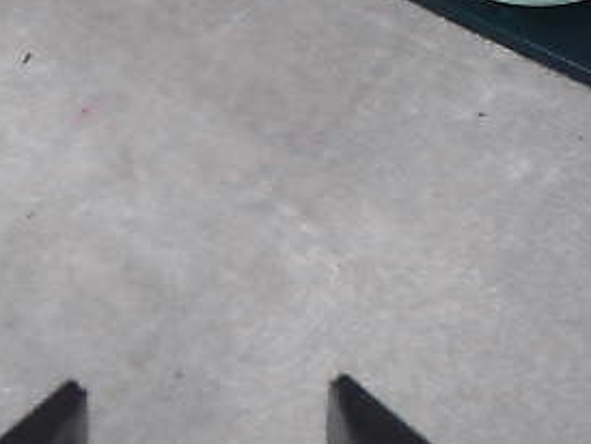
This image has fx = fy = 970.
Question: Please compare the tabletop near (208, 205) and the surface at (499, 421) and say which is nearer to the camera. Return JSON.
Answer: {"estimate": "surface at (499, 421)"}

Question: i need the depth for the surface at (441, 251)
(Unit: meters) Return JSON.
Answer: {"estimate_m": 0.34}

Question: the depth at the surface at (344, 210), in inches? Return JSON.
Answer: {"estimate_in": 14}

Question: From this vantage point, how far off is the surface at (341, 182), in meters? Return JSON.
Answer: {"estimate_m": 0.36}

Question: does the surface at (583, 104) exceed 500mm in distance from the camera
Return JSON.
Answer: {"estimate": false}

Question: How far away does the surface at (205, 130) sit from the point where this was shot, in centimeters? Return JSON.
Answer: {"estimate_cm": 38}

